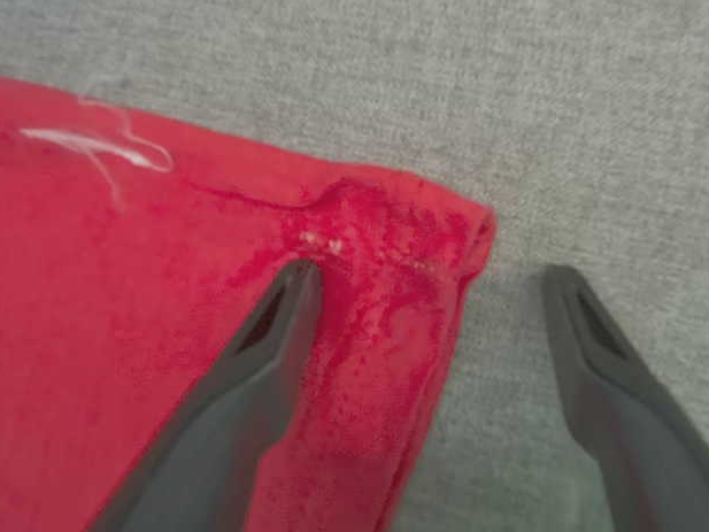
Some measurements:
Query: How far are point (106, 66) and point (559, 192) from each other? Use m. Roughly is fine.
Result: Approx. 0.10 m
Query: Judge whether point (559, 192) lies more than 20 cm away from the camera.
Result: No
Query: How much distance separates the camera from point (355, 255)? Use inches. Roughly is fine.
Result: Approx. 4 in
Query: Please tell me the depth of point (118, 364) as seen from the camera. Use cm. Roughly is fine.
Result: Approx. 12 cm
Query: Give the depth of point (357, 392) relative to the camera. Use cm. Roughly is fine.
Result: Approx. 10 cm
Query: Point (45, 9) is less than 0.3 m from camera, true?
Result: Yes
